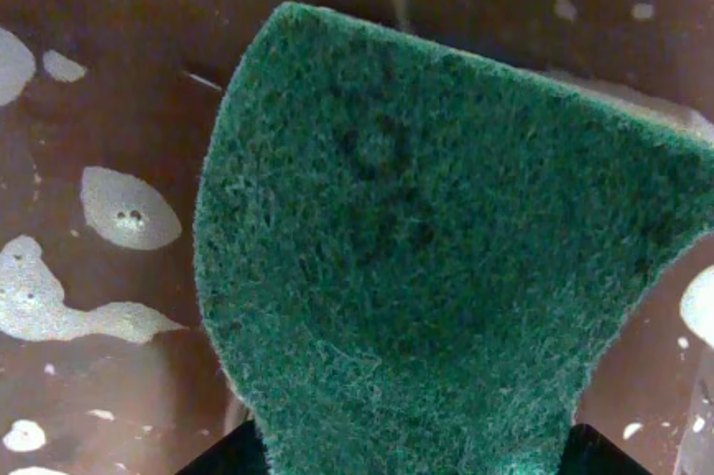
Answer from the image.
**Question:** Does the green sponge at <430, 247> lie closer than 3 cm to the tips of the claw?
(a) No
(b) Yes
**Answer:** (a)

